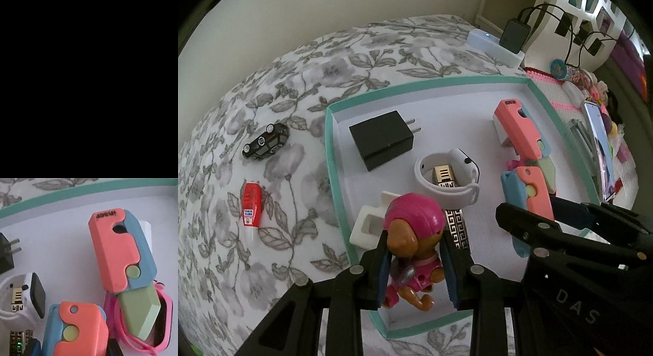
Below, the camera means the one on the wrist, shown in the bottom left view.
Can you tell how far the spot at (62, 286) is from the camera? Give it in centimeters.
about 17.9 centimeters
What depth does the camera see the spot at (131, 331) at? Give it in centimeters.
about 11.8 centimeters
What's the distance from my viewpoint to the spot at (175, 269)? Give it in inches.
about 6.8 inches
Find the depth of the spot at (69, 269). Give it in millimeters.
about 185 millimeters
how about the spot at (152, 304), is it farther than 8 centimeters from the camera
yes
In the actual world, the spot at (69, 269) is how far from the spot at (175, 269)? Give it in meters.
about 0.108 meters
